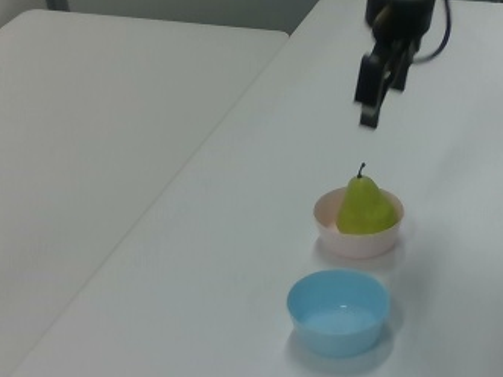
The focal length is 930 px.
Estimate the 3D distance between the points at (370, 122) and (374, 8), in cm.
13.2
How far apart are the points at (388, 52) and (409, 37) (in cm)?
2.8
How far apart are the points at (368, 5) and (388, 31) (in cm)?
3.7
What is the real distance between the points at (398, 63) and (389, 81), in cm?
2.2
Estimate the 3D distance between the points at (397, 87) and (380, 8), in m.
0.164
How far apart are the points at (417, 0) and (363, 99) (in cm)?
12.0
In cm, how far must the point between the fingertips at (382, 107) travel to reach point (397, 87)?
4.4
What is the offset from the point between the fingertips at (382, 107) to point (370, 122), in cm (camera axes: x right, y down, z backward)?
-2.0, 2.5, 4.9
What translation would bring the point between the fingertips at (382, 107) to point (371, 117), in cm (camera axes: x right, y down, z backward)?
-1.9, 2.0, 5.4
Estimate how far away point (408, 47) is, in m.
1.060
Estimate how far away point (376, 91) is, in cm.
101.9
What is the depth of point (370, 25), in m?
1.020
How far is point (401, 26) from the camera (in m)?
0.999
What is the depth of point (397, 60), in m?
1.040
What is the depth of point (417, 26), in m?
1.002
